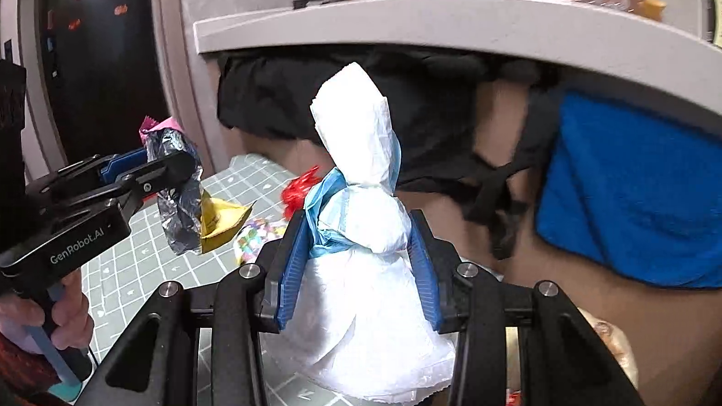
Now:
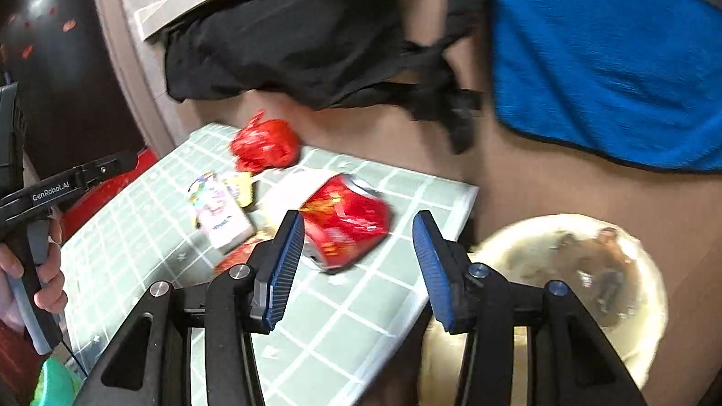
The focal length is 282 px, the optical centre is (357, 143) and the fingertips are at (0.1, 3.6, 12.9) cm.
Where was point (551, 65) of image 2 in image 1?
[589, 197]
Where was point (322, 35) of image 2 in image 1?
[398, 121]
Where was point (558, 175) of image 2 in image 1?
[572, 278]
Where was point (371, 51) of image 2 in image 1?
[440, 149]
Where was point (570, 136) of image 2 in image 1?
[588, 252]
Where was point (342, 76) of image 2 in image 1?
[409, 162]
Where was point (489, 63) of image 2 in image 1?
[540, 186]
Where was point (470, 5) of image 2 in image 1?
[540, 142]
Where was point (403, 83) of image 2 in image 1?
[460, 182]
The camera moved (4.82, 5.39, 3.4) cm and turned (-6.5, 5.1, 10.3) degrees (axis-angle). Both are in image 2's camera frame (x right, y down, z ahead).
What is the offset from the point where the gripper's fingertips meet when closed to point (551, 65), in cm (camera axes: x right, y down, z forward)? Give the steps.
Same point in image 1: (589, 197)
Lens distortion: too large to triangulate
Depth ≈ 18.6 cm
Right of the camera ≈ 16.0 cm
Down from the camera ≈ -6.4 cm
From the fingertips = (right, down, depth) - fingertips = (16.0, -6.4, 18.6) - (0.1, 3.6, 12.9) = (15.9, -10.0, 5.7) cm
Between the fingers? no
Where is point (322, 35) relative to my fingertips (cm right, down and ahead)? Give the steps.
Same point in image 1: (398, 121)
Lens distortion: too large to triangulate
Depth ≈ 29.0 cm
Right of the camera ≈ -3.8 cm
Down from the camera ≈ -11.7 cm
From the fingertips = (right, down, depth) - fingertips = (-3.8, -11.7, 29.0) - (0.1, 3.6, 12.9) = (-3.9, -15.3, 16.1) cm
Between the fingers? no
